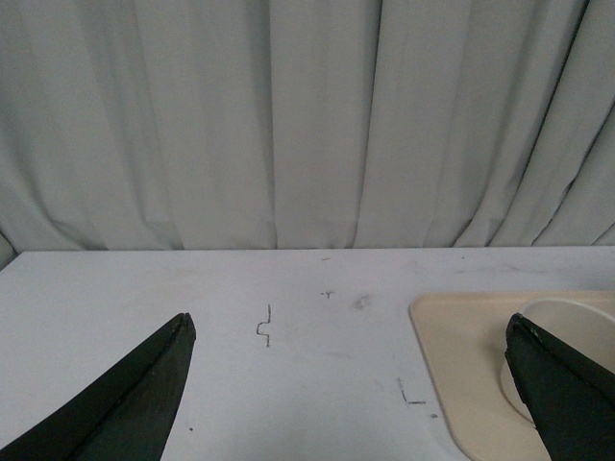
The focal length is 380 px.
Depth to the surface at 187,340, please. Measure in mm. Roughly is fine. 97
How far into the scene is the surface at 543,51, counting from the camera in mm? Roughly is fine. 420
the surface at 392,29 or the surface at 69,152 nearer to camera surface at 392,29
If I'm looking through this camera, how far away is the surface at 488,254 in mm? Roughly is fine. 592
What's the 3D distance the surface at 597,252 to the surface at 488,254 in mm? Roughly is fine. 178
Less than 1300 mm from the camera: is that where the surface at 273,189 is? yes
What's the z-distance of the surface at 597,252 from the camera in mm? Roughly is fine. 602
